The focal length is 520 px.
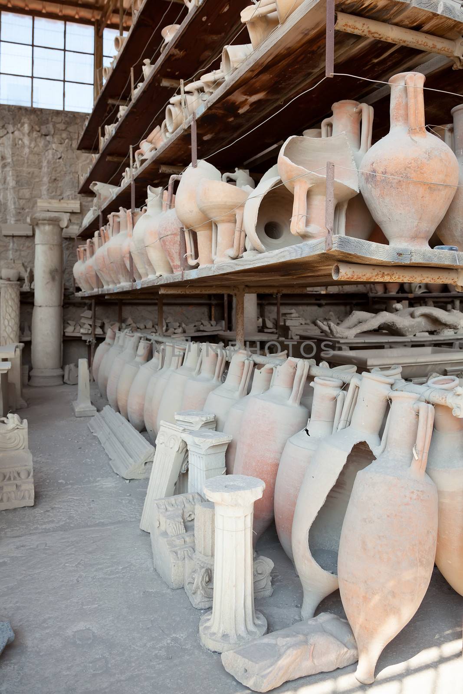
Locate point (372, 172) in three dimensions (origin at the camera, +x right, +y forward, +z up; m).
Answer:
(0.55, 2.05, 0.68)

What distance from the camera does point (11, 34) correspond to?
10.7m

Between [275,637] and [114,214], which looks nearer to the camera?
[275,637]

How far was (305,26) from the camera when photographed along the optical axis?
227 cm

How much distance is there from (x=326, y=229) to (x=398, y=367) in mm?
813

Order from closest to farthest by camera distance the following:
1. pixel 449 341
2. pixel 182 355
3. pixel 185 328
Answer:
pixel 182 355 < pixel 449 341 < pixel 185 328

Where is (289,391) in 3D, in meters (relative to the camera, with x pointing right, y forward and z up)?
(0.30, 2.69, -0.23)

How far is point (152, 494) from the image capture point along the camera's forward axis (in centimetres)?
296

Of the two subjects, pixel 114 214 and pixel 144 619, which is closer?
pixel 144 619

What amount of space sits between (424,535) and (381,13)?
199cm

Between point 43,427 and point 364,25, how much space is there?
4804mm

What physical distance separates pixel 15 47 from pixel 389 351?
1021 cm

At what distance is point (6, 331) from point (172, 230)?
522 centimetres

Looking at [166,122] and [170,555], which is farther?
[166,122]

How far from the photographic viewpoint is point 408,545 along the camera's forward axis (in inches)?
69.7

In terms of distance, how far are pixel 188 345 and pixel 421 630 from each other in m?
2.60

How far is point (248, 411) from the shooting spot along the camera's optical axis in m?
2.71

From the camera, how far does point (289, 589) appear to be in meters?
2.32

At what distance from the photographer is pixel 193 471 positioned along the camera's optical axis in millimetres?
2764

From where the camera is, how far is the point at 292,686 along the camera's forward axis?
1.71 meters

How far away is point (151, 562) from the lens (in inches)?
102

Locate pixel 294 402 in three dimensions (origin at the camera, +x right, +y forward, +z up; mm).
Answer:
(313, 2613, -278)

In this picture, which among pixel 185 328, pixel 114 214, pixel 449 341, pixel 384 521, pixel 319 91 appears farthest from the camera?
pixel 185 328
